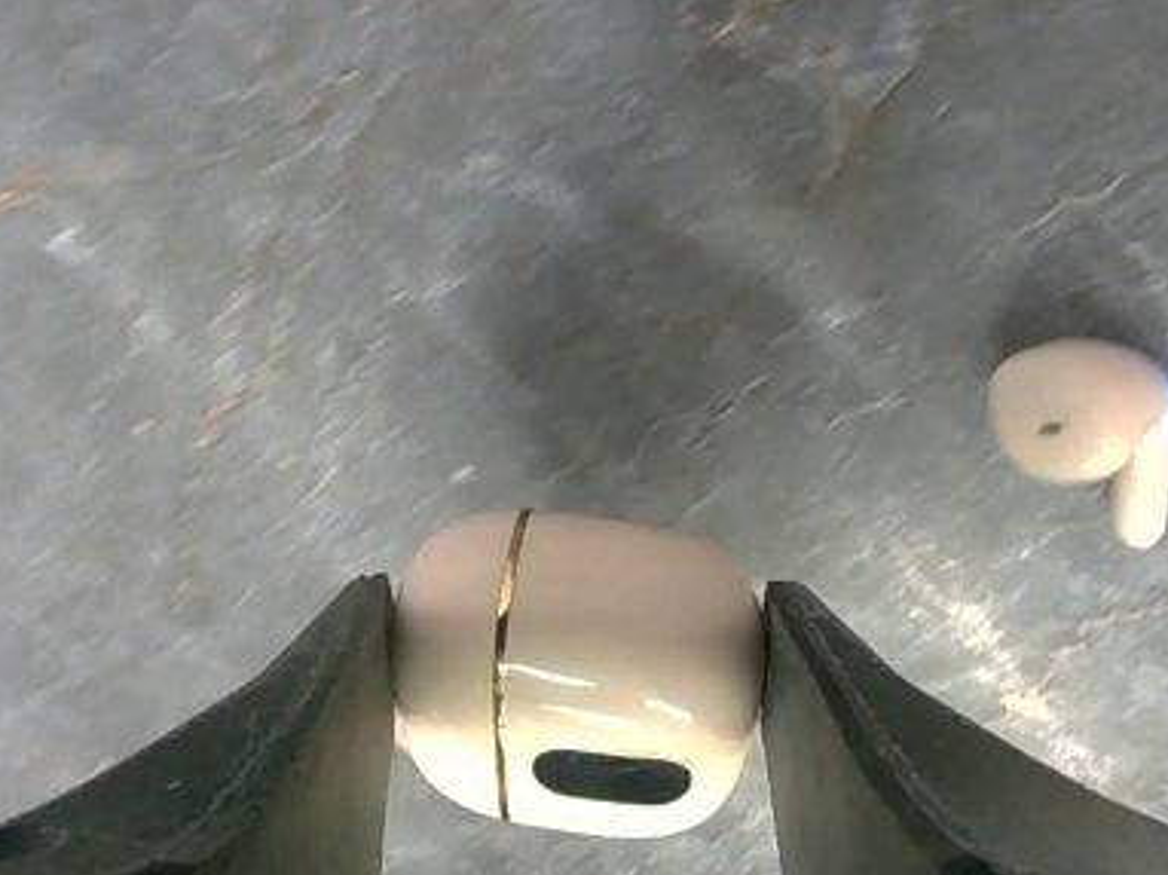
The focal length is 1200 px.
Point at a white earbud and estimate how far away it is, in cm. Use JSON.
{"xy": [1080, 405], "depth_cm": 12.2}
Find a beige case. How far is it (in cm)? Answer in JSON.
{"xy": [579, 662], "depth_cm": 12.8}
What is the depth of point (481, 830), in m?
0.273
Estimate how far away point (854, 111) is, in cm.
12.1
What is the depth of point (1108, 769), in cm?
17.9
